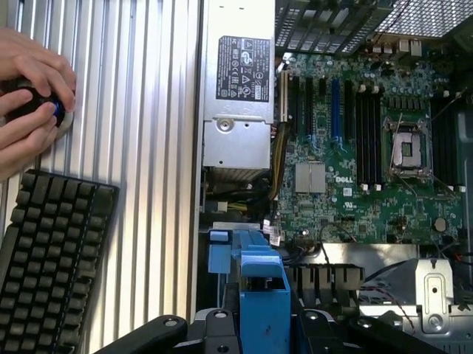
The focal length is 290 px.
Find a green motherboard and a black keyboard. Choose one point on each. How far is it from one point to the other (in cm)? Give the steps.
Green motherboard: at (373, 169), depth ≈ 42.9 cm
Black keyboard: at (56, 232), depth ≈ 37.1 cm
Difference in the image plane ≈ 44.3 cm
Depth difference = 42.9 - 37.1 = 5.8 cm
Distance = sqrt(difference in the image plane^2 + depth difference^2) = sqrt(44.3^2 + 5.8^2) = 44.7 cm
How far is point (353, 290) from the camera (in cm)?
33.8
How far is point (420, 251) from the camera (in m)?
0.44
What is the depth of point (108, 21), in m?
0.44
